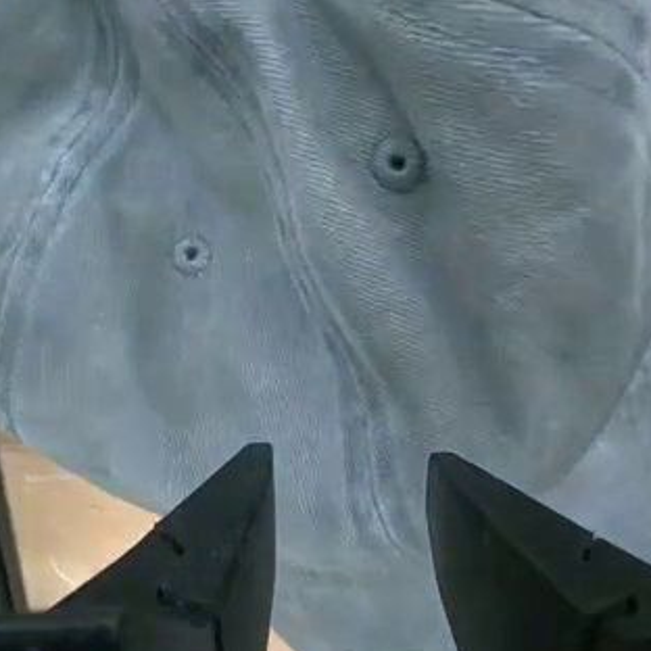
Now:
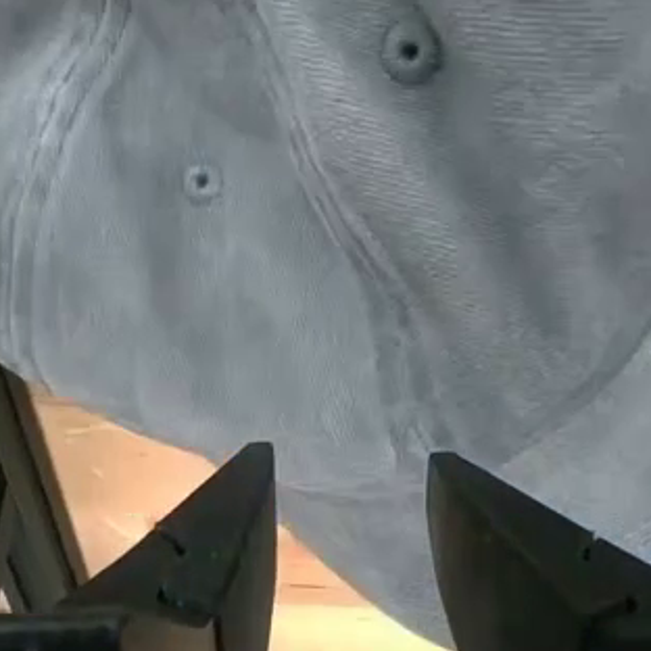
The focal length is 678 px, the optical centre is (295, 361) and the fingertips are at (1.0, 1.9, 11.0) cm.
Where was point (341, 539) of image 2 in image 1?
[294, 608]
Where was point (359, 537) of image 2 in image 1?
[312, 608]
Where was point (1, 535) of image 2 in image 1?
out of view
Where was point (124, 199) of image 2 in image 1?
[115, 263]
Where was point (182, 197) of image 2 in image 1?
[171, 267]
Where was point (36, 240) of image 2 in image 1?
[26, 295]
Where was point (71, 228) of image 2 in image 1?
[62, 286]
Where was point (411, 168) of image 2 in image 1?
[390, 267]
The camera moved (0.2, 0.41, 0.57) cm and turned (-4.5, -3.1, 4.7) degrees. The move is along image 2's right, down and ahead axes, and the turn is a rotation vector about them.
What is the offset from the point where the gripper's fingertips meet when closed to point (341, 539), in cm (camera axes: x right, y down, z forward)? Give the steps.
Same point in image 1: (294, 608)
Lens distortion: small
With the camera's turn undone = (294, 608) rotated by (4.5, 3.1, -4.7) degrees = (348, 548)
Disparity in y = 548 − 539 = 9 px, too small to triangulate
Depth by eye ≈ 17.1 cm
Right of the camera = (x − centre x) × depth ÷ focal length = (341 − 295) × 17.1 ÷ 678 = 1.2 cm
Down from the camera = (y − centre y) × depth ÷ focal length = (539 − 361) × 17.1 ÷ 678 = 4.5 cm
Offset = (right, down, depth) − fingertips = (1.2, 4.5, 17.1) − (1.0, 1.9, 11.0) = (0.2, 2.6, 6.1) cm
Would the fingertips close on that exact spot? no
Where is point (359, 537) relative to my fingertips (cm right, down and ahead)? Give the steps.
Same point in image 1: (312, 608)
Lens distortion: small
With the camera's turn undone = (312, 608) rotated by (4.5, 3.1, -4.7) degrees = (366, 546)
Disparity in y = 546 − 537 = 9 px, too small to triangulate
Depth by eye ≈ 17.0 cm
Right of the camera = (x − centre x) × depth ÷ focal length = (359 − 295) × 17.0 ÷ 678 = 1.6 cm
Down from the camera = (y − centre y) × depth ÷ focal length = (537 − 361) × 17.0 ÷ 678 = 4.4 cm
Offset = (right, down, depth) − fingertips = (1.6, 4.4, 17.0) − (1.0, 1.9, 11.0) = (0.6, 2.5, 6.0) cm
Would the fingertips close on that exact spot? no
